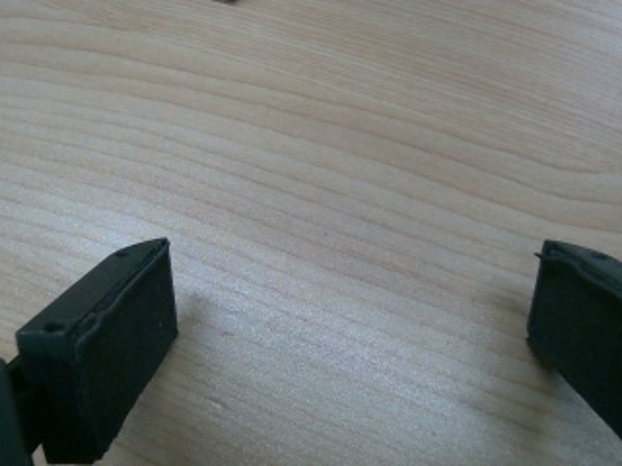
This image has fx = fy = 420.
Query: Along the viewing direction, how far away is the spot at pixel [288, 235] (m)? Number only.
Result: 0.113
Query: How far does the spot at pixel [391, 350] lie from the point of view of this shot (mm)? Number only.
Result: 100
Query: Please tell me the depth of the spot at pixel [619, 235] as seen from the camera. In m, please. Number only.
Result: 0.112
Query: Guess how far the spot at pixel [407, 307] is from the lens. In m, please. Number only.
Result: 0.104
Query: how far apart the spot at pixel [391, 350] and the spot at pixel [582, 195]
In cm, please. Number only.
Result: 7.1
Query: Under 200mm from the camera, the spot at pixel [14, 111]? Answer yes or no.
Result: Yes
